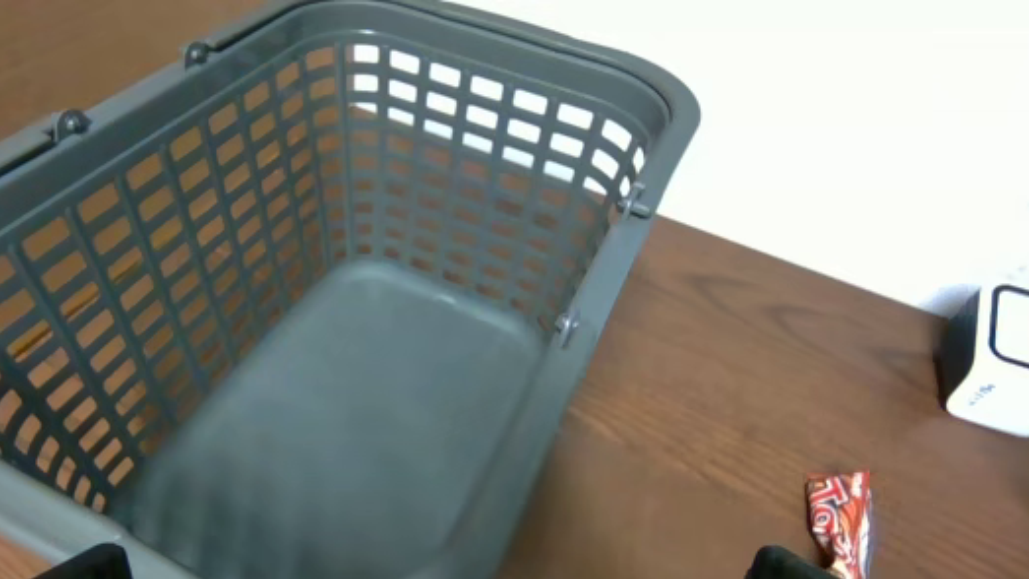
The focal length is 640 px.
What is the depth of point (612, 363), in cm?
61.2
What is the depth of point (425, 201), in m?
0.58
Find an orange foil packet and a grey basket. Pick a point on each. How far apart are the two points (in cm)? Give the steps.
Orange foil packet: pixel (837, 493), depth ~ 50.3 cm
Grey basket: pixel (225, 316), depth ~ 50.6 cm
Offset across the image ~ 50.5 cm
Depth offset = 50.6 - 50.3 = 0.3 cm
Straight-line distance = sqrt(offset across the image**2 + depth offset**2) = sqrt(50.5**2 + 0.3**2) = 50.5 cm
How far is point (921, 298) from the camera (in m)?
0.69
